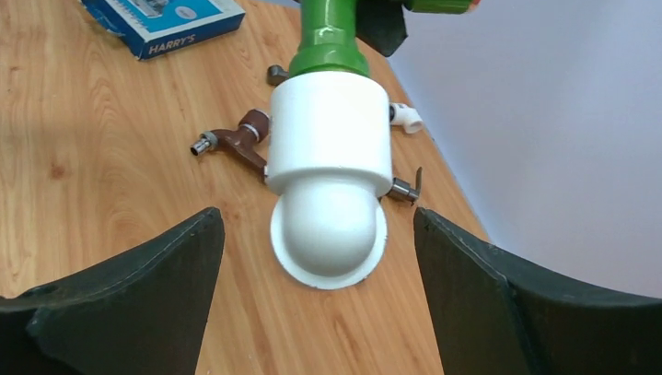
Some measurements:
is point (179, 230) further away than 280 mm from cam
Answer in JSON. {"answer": false}
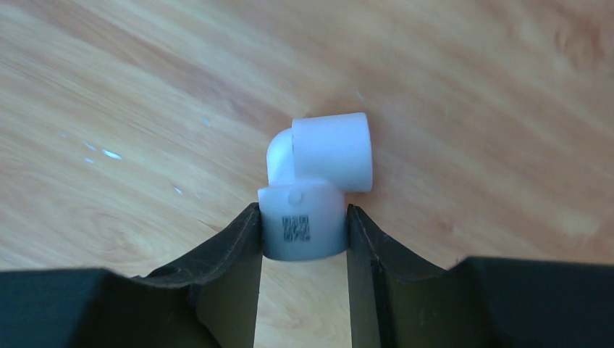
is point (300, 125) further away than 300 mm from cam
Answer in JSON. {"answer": false}
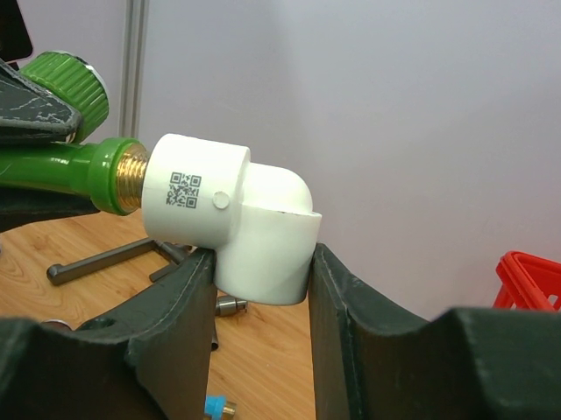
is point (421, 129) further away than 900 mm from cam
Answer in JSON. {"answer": false}
